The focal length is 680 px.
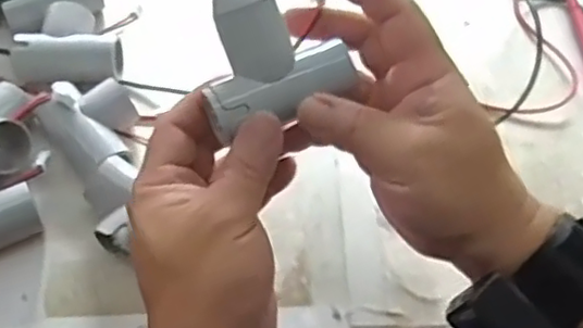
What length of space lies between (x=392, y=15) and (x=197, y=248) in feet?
0.503

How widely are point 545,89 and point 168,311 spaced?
0.357 meters

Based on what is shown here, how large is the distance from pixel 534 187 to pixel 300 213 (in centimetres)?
17.0

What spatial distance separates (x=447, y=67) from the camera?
0.349 m

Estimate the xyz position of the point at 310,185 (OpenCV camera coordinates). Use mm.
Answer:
(13, 15, 468)

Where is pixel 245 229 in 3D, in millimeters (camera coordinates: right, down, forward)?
(-22, 31, 322)

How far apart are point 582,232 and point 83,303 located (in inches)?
11.21

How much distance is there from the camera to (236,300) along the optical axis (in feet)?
1.033

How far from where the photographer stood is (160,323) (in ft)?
1.041

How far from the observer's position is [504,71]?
53.9cm

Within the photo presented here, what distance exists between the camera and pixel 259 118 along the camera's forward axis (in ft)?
1.104

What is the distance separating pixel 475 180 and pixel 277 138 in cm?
9.7

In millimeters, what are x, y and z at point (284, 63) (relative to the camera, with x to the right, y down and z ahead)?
(-4, -52, 355)

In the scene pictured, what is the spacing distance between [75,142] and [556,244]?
0.301 meters

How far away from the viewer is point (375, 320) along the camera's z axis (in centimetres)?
42.5

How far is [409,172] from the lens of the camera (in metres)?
0.324

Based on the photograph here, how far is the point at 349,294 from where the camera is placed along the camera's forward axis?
1.418 ft

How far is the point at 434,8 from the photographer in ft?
1.926
